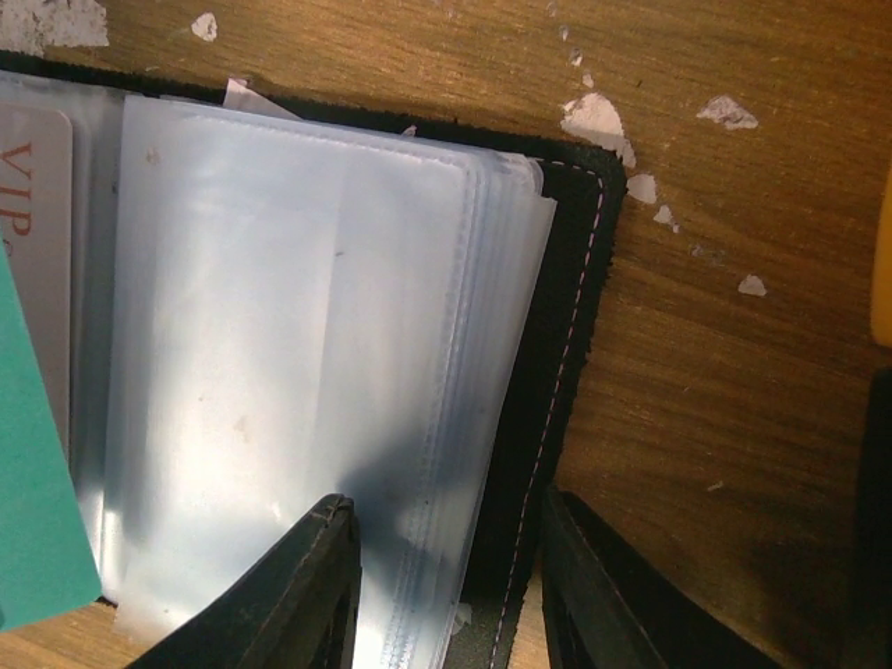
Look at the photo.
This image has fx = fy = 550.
- In a top-to-bottom list of what's in the photo, would the teal card at (48, 567) be placed after the white VIP card at (35, 135)?
- Yes.
- Suppose a fan blew on the teal card at (48, 567) from the side that faces away from the centre of the picture. Which way would it get pushed, right or left?
- Right.
- After turning the picture upside down, would the white VIP card at (35, 135) end up nearer the bottom edge than the teal card at (48, 567)?
- Yes.
